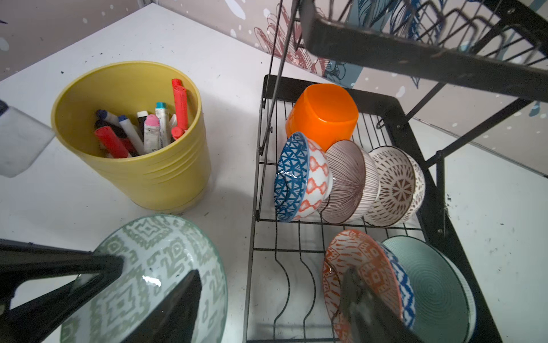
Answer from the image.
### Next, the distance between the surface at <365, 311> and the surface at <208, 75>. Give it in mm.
A straight line from the surface at <365, 311> to the surface at <208, 75> would be 476mm long.

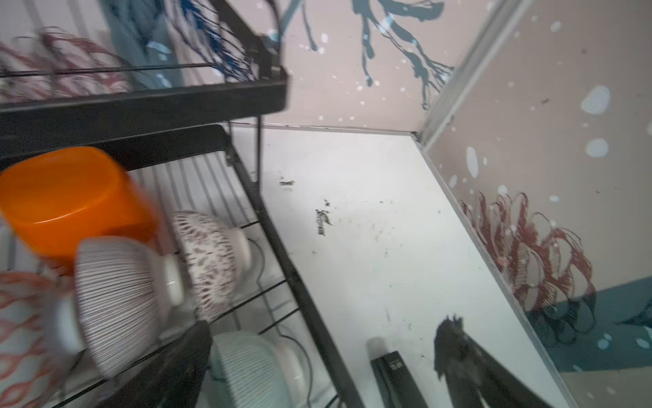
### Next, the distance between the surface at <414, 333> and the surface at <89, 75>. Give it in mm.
A straight line from the surface at <414, 333> to the surface at <89, 75> would be 641mm long.

